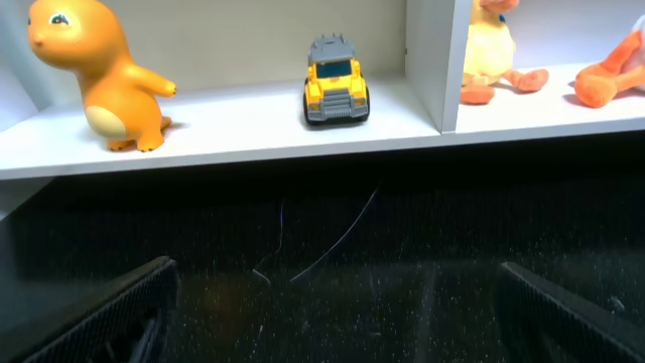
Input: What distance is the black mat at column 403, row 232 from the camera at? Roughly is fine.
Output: Its depth is about 33 centimetres.
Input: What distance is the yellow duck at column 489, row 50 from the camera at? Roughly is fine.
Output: Its depth is about 33 centimetres.
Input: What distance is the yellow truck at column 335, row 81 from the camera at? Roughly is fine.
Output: Its depth is about 30 centimetres.
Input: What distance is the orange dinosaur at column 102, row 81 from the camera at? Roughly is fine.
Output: Its depth is about 29 centimetres.
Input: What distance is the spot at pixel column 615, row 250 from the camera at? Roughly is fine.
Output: Its depth is about 28 centimetres.
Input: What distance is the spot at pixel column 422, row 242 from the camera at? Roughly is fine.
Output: Its depth is about 32 centimetres.
